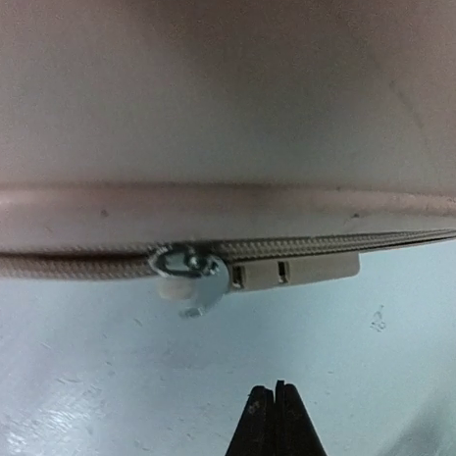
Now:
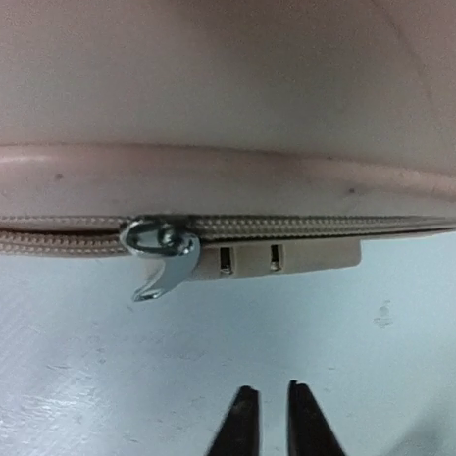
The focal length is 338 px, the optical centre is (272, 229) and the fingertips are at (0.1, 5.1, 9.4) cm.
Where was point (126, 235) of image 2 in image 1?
[155, 259]
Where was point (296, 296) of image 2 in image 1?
[294, 305]
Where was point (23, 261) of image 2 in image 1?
[40, 281]
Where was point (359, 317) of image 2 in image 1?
[355, 322]
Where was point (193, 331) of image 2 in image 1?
[198, 342]
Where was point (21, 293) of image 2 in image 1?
[31, 310]
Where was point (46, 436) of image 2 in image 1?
[59, 449]
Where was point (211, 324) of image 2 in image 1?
[215, 334]
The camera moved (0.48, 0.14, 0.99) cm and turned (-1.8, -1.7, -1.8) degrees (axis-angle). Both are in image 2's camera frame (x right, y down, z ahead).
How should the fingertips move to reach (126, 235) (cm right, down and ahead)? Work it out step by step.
Match in image 1: (155, 259)
Lens distortion: too large to triangulate
Depth ≈ 9.1 cm
Right of the camera ≈ -4.2 cm
Down from the camera ≈ 0.2 cm
Offset = (right, down, depth) - fingertips = (-4.2, 0.2, 9.1) - (0.1, 5.1, 9.4) = (-4.3, -4.9, -0.3) cm
Between the fingers? no
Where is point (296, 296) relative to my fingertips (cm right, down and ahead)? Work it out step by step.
Match in image 1: (294, 305)
Lens distortion: small
Corrected for the turn = (294, 305) rotated by (1.8, 1.7, 1.8) degrees = (302, 295)
Disparity in x = 302 - 296 = 6 px, too small to triangulate
Depth ≈ 20.7 cm
Right of the camera = (x - centre x) × depth / focal length = (296 - 272) × 20.7 / 338 = 1.5 cm
Down from the camera = (y - centre y) × depth / focal length = (296 - 229) × 20.7 / 338 = 4.1 cm
Offset = (right, down, depth) - fingertips = (1.5, 4.1, 20.7) - (0.1, 5.1, 9.4) = (1.4, -1.0, 11.3) cm
Between the fingers? no
